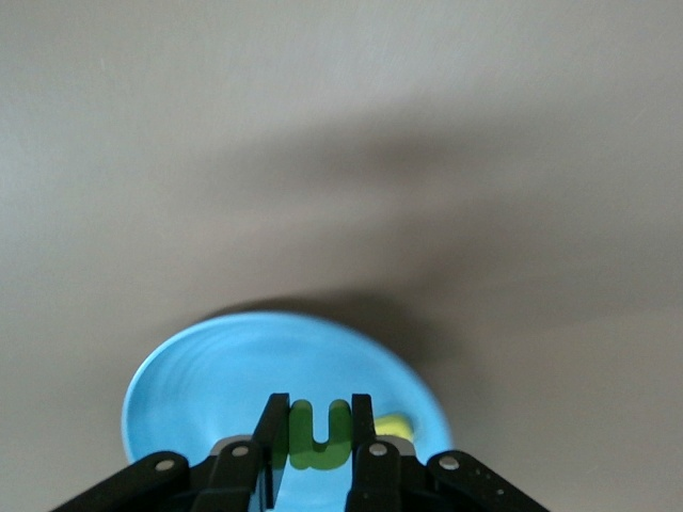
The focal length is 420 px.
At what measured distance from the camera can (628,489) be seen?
261mm

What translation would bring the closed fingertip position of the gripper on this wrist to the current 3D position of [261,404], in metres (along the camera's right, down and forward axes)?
(-0.042, 0.029, 0.096)

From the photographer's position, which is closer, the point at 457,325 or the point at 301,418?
the point at 301,418

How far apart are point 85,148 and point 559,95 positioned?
0.765ft

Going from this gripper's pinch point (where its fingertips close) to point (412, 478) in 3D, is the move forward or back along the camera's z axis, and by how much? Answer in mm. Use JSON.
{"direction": "back", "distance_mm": 53}

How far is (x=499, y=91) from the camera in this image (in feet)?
0.608

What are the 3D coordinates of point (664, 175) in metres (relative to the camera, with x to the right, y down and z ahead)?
(0.149, -0.040, 0.192)

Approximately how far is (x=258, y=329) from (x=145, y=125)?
0.401 ft

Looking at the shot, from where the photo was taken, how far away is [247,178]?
211 mm

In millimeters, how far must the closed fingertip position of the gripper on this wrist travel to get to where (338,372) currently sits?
80

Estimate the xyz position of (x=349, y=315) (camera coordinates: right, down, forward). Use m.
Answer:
(0.003, 0.031, 0.234)

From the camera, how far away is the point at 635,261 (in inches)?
8.18

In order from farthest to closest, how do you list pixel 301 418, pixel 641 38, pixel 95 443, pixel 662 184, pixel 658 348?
pixel 95 443
pixel 658 348
pixel 662 184
pixel 641 38
pixel 301 418

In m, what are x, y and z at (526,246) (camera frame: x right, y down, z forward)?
(0.093, -0.007, 0.210)

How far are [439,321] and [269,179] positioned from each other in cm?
11.9

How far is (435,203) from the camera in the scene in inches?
8.14

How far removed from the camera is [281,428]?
140 mm

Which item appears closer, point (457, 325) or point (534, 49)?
point (534, 49)

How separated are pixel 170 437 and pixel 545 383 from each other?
237 mm

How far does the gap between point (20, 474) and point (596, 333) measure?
410 mm

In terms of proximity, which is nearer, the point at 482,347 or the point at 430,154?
the point at 430,154

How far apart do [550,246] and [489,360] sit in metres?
0.073

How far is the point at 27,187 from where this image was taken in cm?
22.4

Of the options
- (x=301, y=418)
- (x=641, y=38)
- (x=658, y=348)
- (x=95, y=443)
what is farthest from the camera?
(x=95, y=443)

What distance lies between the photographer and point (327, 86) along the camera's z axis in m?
0.192

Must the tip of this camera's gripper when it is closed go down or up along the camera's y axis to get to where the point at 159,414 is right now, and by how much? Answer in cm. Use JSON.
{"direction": "down", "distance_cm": 3.5}

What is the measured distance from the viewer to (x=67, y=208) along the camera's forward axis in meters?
0.227
